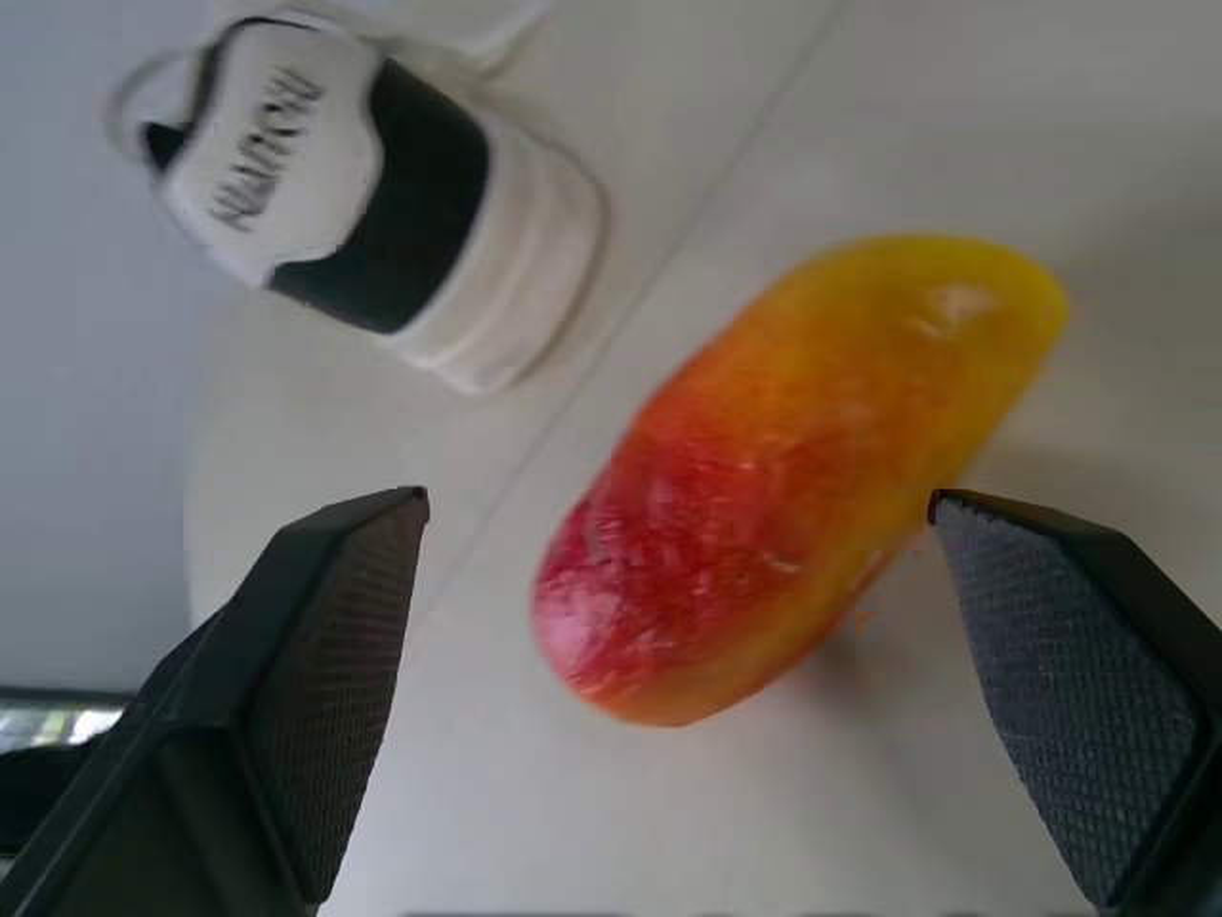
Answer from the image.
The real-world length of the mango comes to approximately 10.2 cm.
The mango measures 4.7 cm across.
